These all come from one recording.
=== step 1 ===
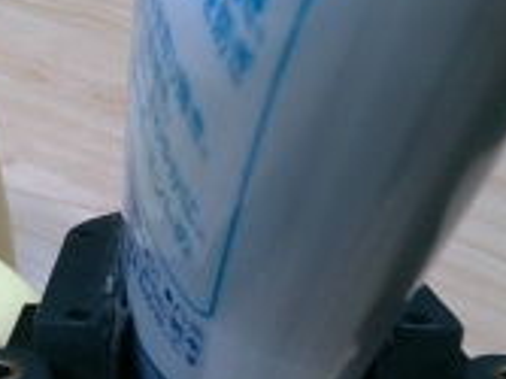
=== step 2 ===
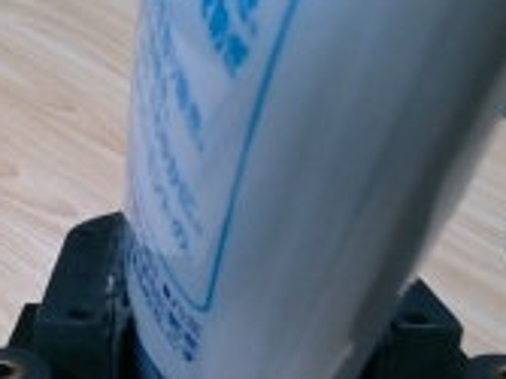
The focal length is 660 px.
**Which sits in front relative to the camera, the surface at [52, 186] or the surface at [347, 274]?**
The nearer one is the surface at [347, 274].

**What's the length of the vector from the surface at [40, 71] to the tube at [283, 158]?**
It comes to 41.8 centimetres.

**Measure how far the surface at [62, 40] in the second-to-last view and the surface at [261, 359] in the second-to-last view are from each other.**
Looks like 33.1 centimetres.

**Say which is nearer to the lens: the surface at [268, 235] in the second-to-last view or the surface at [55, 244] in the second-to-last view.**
I'd say the surface at [268, 235] in the second-to-last view.

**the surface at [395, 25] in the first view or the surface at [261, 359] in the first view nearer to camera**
That would be the surface at [395, 25] in the first view.

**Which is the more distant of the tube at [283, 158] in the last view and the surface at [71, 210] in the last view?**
The farther one is the surface at [71, 210] in the last view.

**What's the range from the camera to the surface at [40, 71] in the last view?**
Around 43.7 centimetres.

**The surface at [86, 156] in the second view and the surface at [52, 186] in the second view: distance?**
About 3.0 centimetres.

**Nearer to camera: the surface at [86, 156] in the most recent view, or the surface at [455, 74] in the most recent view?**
The surface at [455, 74] in the most recent view is the nearer one.

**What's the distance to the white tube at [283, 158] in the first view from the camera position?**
The camera is 5.1 centimetres from the white tube at [283, 158] in the first view.

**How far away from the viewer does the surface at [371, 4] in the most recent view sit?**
4.5 centimetres, roughly.

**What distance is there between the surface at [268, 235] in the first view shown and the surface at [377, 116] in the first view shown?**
Straight line: 1.4 centimetres.

